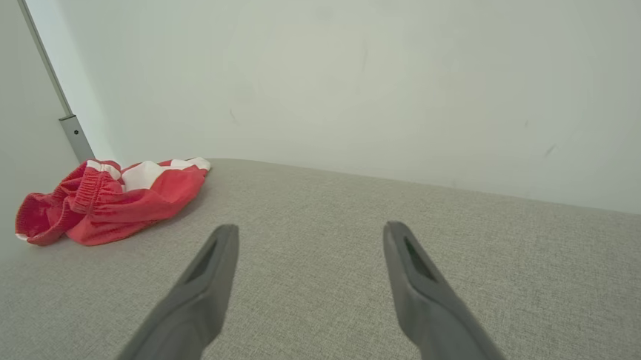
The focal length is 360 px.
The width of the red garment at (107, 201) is 8.5 cm.
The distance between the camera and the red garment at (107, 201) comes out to 35.7 cm.
